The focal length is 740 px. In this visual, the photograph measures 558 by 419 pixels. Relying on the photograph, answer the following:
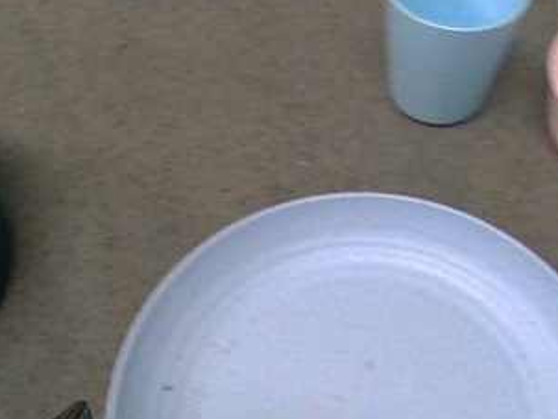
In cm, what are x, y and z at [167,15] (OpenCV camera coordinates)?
(-7.5, -13.1, 51.4)

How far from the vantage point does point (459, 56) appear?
15.28 inches

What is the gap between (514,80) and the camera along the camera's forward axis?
1.529 feet

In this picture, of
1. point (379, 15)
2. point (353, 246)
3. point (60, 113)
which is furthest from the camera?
point (379, 15)

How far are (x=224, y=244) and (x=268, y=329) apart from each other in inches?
1.83

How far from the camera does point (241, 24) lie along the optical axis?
0.505m

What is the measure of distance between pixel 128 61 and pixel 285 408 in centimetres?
26.2

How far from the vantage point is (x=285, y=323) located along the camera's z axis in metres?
0.357

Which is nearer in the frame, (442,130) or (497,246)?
(497,246)

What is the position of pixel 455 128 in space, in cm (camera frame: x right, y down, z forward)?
(10.7, -4.9, 44.3)

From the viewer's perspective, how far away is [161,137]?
44.6 centimetres

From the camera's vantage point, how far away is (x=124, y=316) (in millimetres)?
372

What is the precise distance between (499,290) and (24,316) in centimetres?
23.7

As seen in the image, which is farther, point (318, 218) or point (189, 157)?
point (189, 157)

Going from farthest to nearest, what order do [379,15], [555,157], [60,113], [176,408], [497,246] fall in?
[379,15]
[60,113]
[555,157]
[497,246]
[176,408]

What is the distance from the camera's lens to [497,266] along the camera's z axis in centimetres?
35.3

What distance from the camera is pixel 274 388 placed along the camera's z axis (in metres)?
0.337

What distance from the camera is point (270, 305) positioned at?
362 mm

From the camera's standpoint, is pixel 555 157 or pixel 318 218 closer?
pixel 318 218

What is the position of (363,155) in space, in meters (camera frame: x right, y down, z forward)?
(0.049, -0.031, 0.431)

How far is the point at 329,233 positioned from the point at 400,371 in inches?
3.14

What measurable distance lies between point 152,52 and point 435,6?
0.183 m

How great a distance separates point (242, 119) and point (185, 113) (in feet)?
0.117
